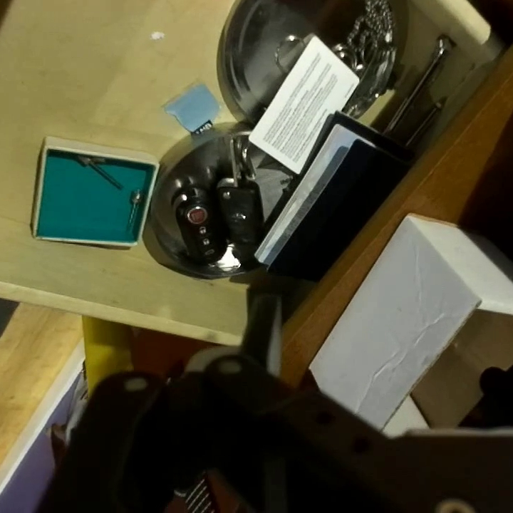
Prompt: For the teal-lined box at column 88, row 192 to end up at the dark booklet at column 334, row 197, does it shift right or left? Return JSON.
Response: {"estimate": "right"}

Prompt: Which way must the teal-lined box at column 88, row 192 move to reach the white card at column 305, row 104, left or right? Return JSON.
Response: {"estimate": "right"}

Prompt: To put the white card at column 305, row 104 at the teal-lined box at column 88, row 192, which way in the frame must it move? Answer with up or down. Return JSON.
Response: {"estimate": "down"}

